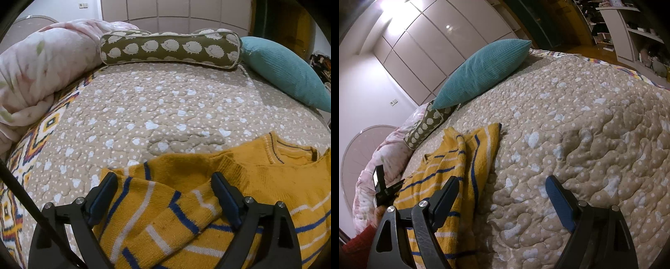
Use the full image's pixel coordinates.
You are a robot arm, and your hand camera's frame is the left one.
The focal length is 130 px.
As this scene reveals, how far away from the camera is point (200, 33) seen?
0.226m

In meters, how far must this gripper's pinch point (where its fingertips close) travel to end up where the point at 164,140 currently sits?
0.039

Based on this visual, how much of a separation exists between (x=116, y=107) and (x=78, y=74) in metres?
0.263

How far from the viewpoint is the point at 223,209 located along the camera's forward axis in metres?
0.078

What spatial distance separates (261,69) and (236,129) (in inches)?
9.37

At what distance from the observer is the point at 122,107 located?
19.1 cm

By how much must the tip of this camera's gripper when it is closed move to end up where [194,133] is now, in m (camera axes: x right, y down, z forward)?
(0.037, -0.042, 0.025)

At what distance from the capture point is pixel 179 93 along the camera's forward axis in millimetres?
210

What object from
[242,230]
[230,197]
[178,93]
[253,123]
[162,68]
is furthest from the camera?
[162,68]

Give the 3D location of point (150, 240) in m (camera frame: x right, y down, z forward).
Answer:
(-0.010, 0.074, 0.070)

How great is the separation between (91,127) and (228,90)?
0.839 ft

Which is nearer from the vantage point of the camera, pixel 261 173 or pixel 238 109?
pixel 261 173

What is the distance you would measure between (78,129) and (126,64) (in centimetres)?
25.9

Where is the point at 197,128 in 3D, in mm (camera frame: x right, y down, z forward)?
(42, -13, 161)

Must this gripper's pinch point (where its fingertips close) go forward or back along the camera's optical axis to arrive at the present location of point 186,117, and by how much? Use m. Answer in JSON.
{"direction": "forward", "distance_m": 0.043}

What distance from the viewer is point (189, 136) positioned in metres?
0.153

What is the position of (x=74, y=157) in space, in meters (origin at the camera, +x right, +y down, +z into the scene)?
(-0.116, 0.023, 0.133)

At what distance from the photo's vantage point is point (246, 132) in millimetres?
155

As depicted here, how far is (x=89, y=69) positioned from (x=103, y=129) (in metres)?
0.325

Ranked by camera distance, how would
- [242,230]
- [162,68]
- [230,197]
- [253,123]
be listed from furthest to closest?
1. [162,68]
2. [253,123]
3. [230,197]
4. [242,230]

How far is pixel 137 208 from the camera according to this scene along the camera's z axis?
3.63 inches

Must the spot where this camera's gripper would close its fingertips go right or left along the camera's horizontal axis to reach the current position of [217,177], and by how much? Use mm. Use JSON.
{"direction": "right", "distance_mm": 44}

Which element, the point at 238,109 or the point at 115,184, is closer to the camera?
the point at 115,184

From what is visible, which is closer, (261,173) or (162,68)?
(261,173)

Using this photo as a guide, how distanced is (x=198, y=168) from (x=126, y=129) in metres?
0.101

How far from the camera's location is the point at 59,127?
0.557ft

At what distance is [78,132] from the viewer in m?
0.160
